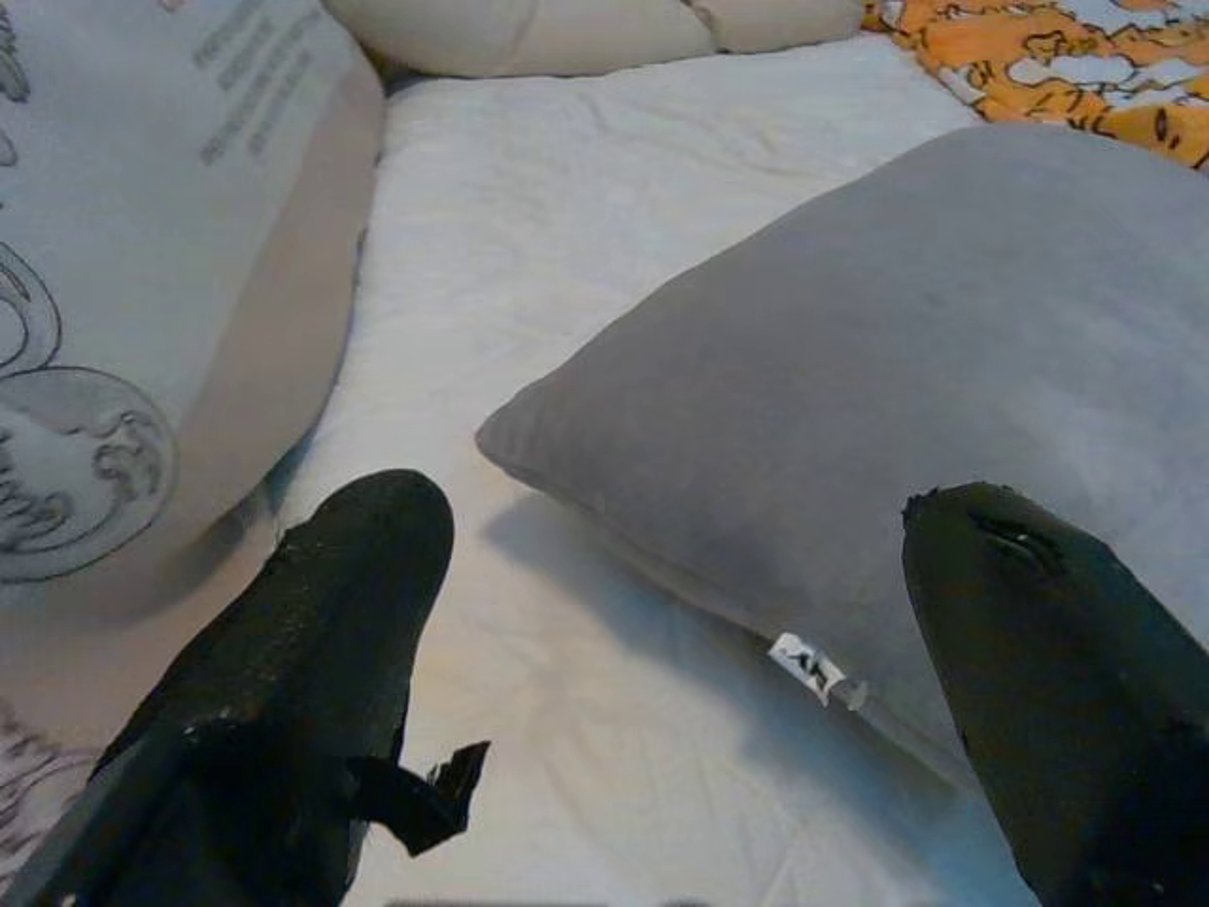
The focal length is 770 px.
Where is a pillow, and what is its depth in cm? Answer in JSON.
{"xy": [985, 310], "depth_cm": 27.7}
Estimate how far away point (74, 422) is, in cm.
28.2
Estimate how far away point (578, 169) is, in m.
0.709
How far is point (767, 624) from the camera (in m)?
0.246
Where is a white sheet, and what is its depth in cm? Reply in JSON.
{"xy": [665, 770], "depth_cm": 28.8}
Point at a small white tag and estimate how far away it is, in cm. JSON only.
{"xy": [790, 652], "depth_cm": 24.1}
